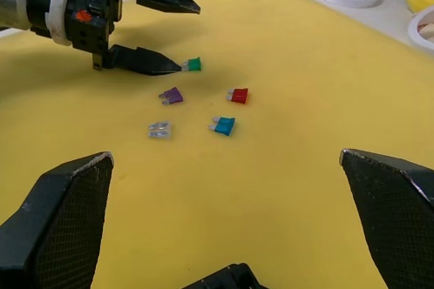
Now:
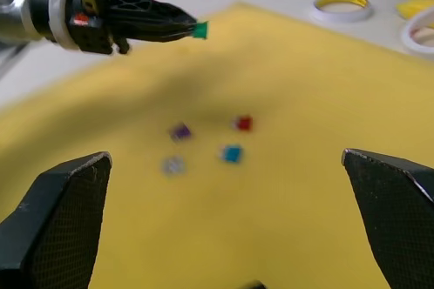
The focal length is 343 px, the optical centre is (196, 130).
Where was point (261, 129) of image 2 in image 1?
[258, 104]
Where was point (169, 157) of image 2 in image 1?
[157, 122]
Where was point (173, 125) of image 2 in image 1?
[165, 90]
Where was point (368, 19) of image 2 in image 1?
[376, 7]
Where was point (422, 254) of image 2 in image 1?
on the gripper
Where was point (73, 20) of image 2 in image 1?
moved
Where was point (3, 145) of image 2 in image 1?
out of view
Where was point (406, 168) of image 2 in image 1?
on the gripper
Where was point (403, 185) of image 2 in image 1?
on the gripper
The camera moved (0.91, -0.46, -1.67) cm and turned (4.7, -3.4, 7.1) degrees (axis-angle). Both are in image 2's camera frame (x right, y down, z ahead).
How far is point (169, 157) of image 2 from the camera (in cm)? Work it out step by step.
Same point in image 1: (157, 122)
Lens distortion: small
Without the rotation = (157, 122) rotated by (-4.7, 3.4, -7.1) degrees = (178, 154)
Disparity in x = 178 - 169 = 9 px, too small to triangulate
Depth by eye ≈ 29.2 cm
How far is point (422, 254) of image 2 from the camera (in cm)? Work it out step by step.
Same point in image 1: it moves with the camera, so can't triangulate
Depth by eye ≈ 6.8 cm
